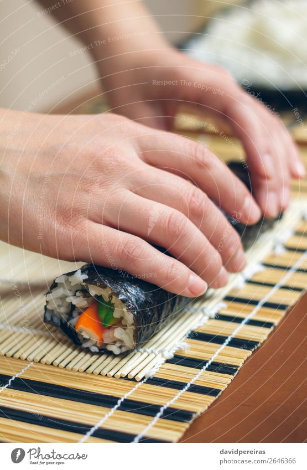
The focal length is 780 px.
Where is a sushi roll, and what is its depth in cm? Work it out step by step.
Location: (109, 308)
Endpoints: (46, 304), (184, 306)
Span in the image = sqrt((184 - 46)^2 + (306 - 304)^2) = 138 px
Physical span ≈ 6.8 cm
Depth = focal length * physical span / span in the image = 780 * 6.8 / 138 = 38.4 cm
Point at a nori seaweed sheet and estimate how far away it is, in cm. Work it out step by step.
Location: (148, 293)
Endpoints: (70, 338), (272, 220)
Span in the image = sqrt((272 - 70)^2 + (338 - 220)^2) = 234 px
Physical span ≈ 11.6 cm
Depth = focal length * physical span / span in the image = 780 * 11.6 / 234 = 38.7 cm
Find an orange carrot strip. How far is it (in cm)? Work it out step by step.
Location: (91, 324)
Endpoints: (87, 308), (97, 345)
Span in the image = sqrt((97 - 87)^2 + (345 - 308)^2) = 38 px
Physical span ≈ 1.9 cm
Depth = focal length * physical span / span in the image = 780 * 1.9 / 38 = 39.0 cm
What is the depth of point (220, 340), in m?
0.40
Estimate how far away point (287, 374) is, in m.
0.38
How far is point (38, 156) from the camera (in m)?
0.41
